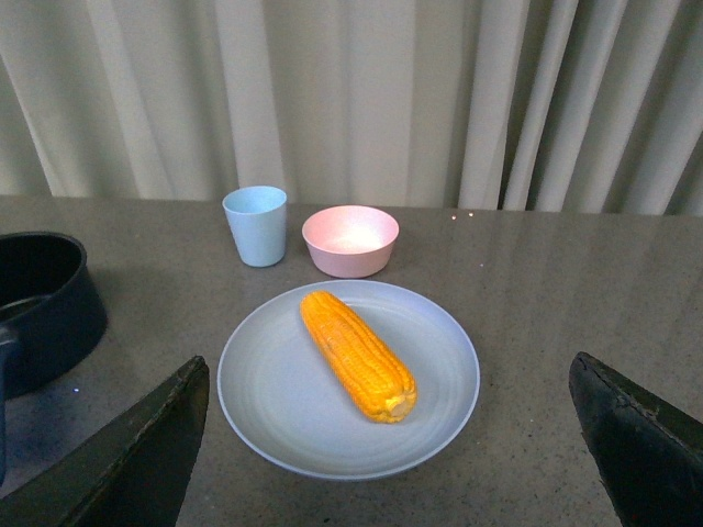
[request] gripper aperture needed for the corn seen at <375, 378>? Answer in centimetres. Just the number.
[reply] 4.6
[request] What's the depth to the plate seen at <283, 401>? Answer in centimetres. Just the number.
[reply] 37.6
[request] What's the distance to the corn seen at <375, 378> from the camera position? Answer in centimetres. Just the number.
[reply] 34.0
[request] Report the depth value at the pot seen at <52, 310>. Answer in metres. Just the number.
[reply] 0.384
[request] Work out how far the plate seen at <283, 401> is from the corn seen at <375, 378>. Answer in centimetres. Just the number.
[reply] 9.0
